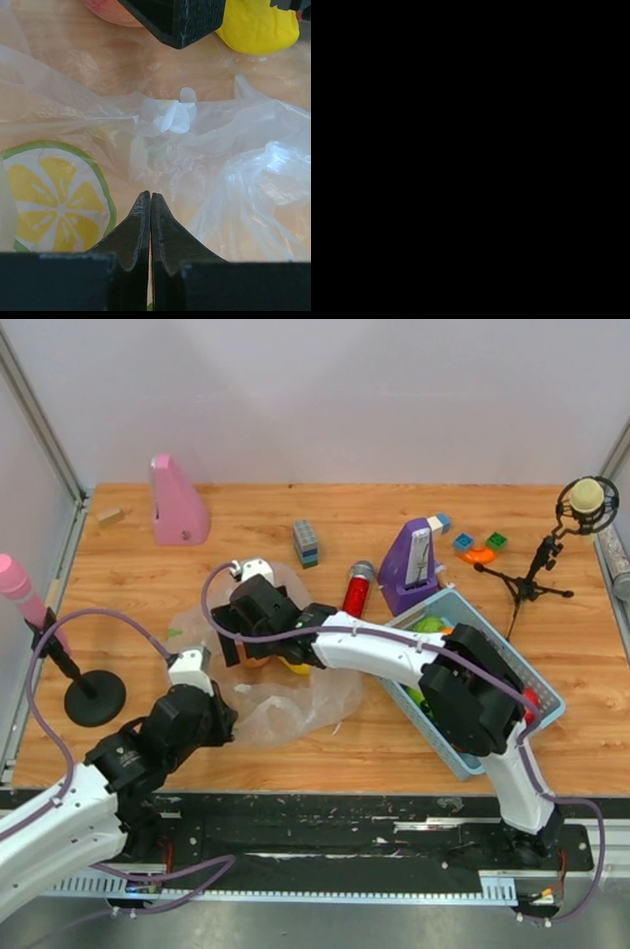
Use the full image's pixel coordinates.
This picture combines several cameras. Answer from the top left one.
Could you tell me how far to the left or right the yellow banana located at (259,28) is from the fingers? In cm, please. 7.5 cm to the right
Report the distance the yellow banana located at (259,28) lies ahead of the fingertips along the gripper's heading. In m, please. 0.122 m
